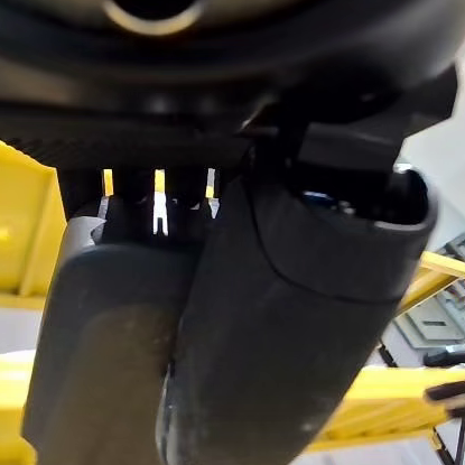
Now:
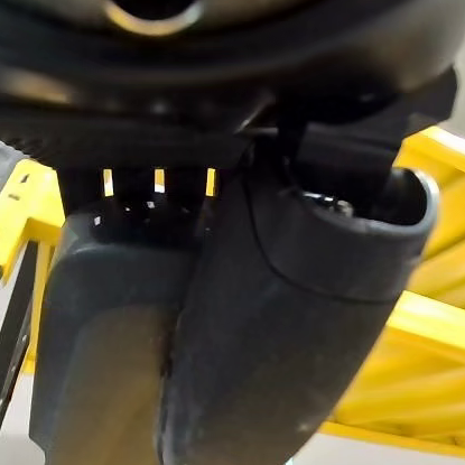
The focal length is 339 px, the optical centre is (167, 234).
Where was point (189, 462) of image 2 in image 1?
moved
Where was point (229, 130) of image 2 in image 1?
on the gripper
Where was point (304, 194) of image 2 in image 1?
on the gripper
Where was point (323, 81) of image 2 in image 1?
on the gripper
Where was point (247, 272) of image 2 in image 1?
on the gripper
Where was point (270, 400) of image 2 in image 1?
on the gripper
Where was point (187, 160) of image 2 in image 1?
on the gripper
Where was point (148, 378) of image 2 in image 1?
moved
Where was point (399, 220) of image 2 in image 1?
on the gripper
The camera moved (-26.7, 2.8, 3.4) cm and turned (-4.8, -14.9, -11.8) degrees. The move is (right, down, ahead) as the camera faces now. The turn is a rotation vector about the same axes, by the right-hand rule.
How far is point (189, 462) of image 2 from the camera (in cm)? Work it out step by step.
Match in image 1: it moved, so can't triangulate
Depth ≈ 8.2 cm
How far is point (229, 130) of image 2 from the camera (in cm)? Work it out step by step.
Match in image 1: it moves with the camera, so can't triangulate
Depth ≈ 6.2 cm
